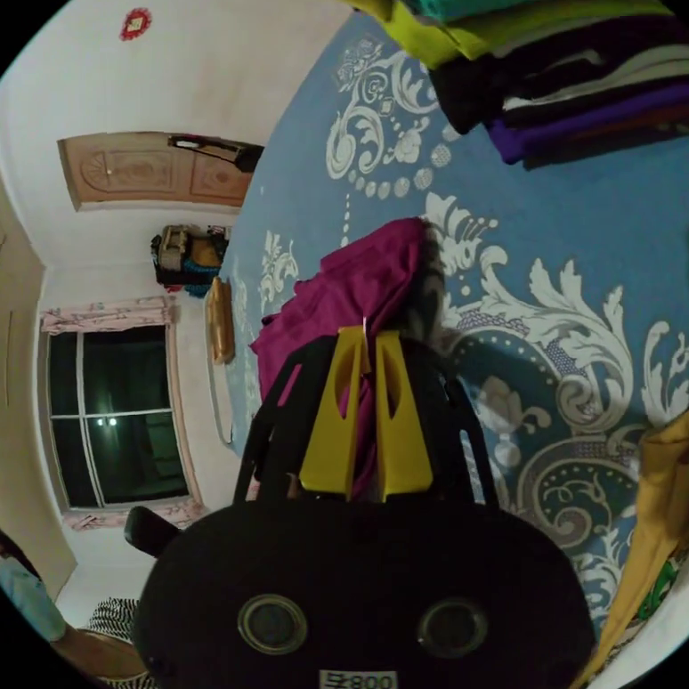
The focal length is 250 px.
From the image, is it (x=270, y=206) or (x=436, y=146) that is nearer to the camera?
(x=436, y=146)

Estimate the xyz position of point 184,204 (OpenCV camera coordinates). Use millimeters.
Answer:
(-2265, -1907, 2784)

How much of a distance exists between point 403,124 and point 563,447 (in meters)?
0.355

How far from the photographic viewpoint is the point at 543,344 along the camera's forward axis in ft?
0.457

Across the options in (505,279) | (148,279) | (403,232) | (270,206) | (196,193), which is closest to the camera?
(505,279)

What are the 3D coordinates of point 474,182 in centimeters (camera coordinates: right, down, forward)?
(10.8, -13.7, 16.6)

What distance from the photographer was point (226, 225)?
3351mm

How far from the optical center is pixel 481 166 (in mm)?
158

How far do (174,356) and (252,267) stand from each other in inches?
142.97

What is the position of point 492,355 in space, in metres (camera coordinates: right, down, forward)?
(0.115, 0.009, 0.174)

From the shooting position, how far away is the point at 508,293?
0.159m

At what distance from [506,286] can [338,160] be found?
331mm

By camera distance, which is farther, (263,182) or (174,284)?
(174,284)

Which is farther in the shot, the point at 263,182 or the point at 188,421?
the point at 188,421

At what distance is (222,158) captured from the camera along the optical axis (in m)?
2.245

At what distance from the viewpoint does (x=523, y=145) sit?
96mm

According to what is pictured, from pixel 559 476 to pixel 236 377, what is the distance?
4.402 feet

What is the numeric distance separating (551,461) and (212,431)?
13.725 feet

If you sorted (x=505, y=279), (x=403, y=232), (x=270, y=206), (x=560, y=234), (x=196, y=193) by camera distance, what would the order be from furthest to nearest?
(x=196, y=193) > (x=270, y=206) > (x=403, y=232) > (x=505, y=279) > (x=560, y=234)

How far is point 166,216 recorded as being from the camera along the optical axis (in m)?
2.819

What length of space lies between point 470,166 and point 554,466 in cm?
25.2

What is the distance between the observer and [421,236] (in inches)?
8.55

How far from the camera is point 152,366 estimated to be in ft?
11.488
